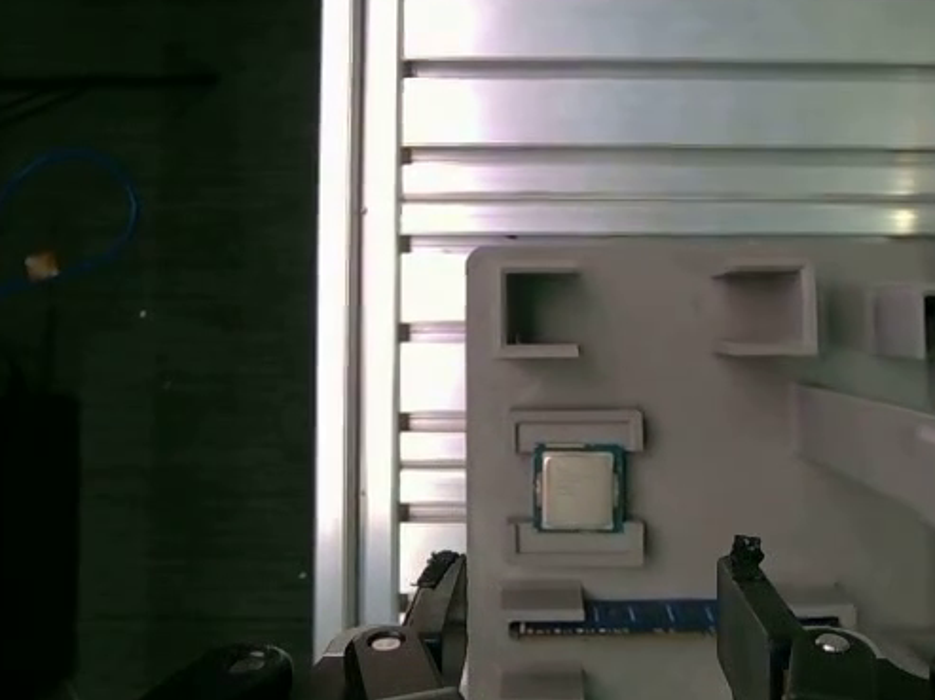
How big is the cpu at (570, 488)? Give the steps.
Real size ≈ 3.8 cm
Edge pixels: (533, 488), (624, 488)
Apparent size = 624 - 533 = 91 px
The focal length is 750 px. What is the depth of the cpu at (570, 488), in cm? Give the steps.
Distance from the camera = focal length * real size / apparent size = 750 * 3.8 / 91 = 31.3 cm
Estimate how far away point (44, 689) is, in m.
1.160
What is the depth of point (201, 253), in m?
1.197
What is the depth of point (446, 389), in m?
0.338
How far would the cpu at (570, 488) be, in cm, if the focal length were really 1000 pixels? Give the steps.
Distance from the camera = focal length * real size / apparent size = 1000 * 3.8 / 91 = 41.8 cm
